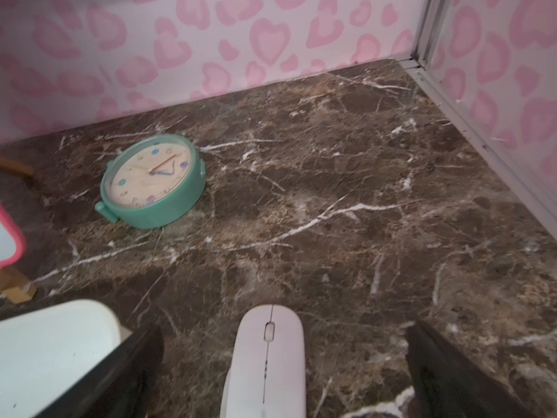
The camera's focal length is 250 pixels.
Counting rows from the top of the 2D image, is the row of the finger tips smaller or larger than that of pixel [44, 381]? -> The row number is smaller for the finger tips.
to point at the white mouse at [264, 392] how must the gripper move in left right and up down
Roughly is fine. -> The move is 0 in to the left and 4 in down.
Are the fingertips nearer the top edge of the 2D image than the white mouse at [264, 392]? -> Yes.
